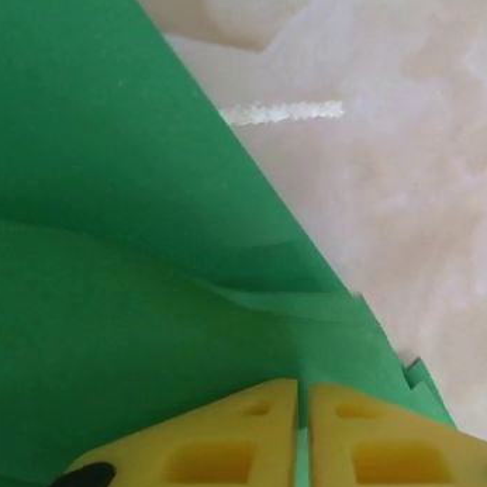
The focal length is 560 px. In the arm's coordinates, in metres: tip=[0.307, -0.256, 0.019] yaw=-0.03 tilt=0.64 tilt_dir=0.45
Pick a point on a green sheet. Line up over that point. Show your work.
Green sheet: at (85, 268)
Going straight down, the gripper lands at: (280, 389)
Offset right in the image ≈ -0.032 m
Offset up in the image ≈ 0.027 m
Image right, in the arm's axes = (cos(yaw), sin(yaw)) = (cos(-0.03), sin(-0.03)) = (1.000, -0.030)
Image up, in the arm's axes = (-sin(yaw), cos(yaw)) = (0.030, 1.000)
Move = offset right * image right + offset up * image up = -0.032 * (1.000, -0.030) + 0.027 * (0.030, 1.000) = (-0.031, 0.028) m
Target = tip + move = (0.307, -0.256) + (-0.031, 0.028) = (0.276, -0.228) m
Distance to move = sqrt((-0.031)^2 + 0.028^2) = 0.042 m
Lined up before the move (within 0.02 m)? 0.042 >= 0.02, so no
